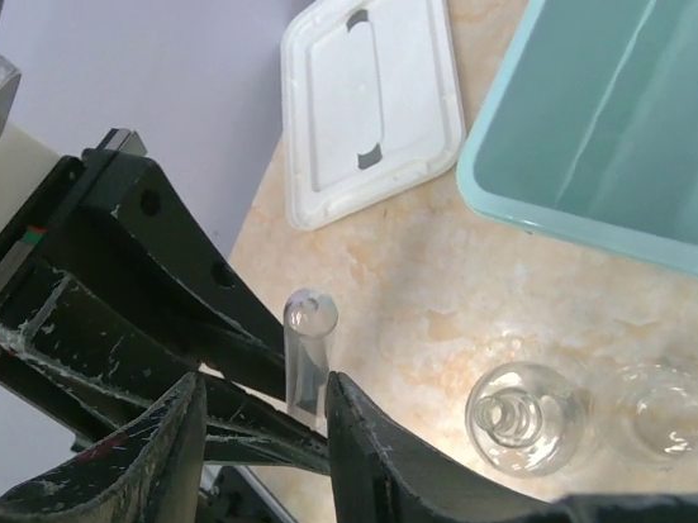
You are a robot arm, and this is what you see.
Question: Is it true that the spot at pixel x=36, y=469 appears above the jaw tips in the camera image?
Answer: no

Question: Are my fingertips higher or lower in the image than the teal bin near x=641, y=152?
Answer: lower

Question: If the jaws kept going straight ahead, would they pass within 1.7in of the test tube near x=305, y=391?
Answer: yes

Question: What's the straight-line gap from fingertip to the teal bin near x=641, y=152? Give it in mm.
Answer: about 376mm

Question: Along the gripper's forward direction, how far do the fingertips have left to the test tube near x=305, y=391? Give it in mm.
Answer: about 7mm

